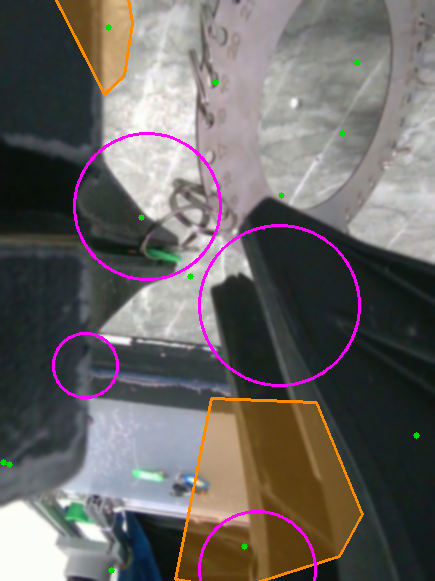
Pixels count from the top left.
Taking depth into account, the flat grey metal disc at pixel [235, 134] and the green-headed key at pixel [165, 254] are 4.5 cm apart.
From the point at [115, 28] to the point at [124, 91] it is 3.0 cm.
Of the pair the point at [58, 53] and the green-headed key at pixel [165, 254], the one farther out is the green-headed key at pixel [165, 254].
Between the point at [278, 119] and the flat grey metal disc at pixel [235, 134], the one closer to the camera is the flat grey metal disc at pixel [235, 134].
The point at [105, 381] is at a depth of 43.1 cm.
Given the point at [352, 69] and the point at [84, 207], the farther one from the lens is the point at [352, 69].
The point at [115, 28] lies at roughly 19.0 cm from the camera.
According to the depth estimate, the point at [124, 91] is 21.2 cm from the camera.
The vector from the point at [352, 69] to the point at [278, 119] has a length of 4.4 cm.
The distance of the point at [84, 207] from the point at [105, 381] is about 39.4 cm.
